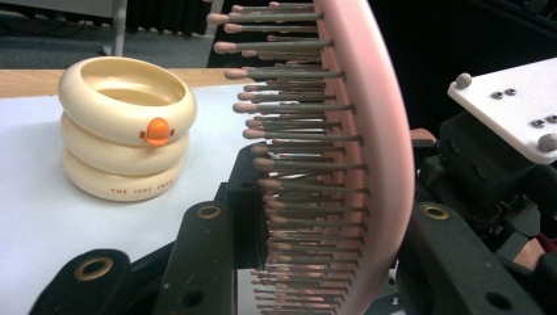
Point (199, 113) to point (426, 110), how far, in cm? Return JSON. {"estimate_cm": 92.3}
How much distance separates the camera from point (343, 70), in cm? Return JSON. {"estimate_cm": 6.1}
I'd like the distance from the camera to point (162, 97). I need it in cm. Return JSON. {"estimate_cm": 27.0}
depth check: point (442, 92) beyond point (512, 251)? Return JSON. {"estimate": true}
please estimate depth for point (199, 113)
I need it in cm. Return JSON. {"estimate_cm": 41.7}
point (426, 110) vs point (154, 88), which is further away
Return JSON. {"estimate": "point (426, 110)"}
Now find how far point (343, 70) is from point (512, 251). I need it in cm. Return JSON. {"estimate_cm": 13.7}
